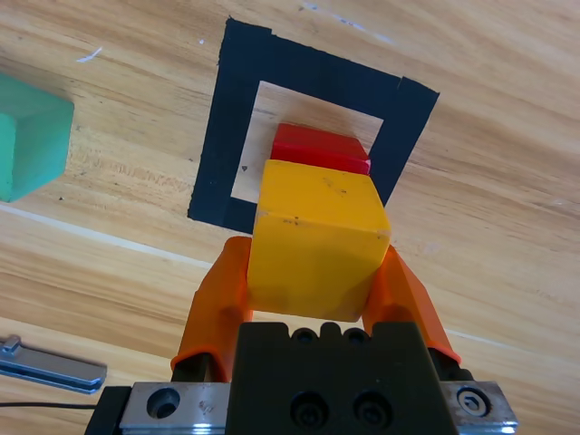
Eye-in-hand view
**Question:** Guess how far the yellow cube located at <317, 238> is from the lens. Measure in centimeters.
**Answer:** 10.7 cm.

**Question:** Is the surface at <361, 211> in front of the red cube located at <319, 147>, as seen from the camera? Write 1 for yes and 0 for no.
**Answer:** 1

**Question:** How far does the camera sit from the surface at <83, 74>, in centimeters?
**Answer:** 16.8 cm.

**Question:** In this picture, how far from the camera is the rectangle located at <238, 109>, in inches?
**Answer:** 6.8 in.

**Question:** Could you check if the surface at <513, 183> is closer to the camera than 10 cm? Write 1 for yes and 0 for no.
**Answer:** 0

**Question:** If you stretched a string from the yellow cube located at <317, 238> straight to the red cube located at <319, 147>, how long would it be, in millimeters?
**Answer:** 54 mm.

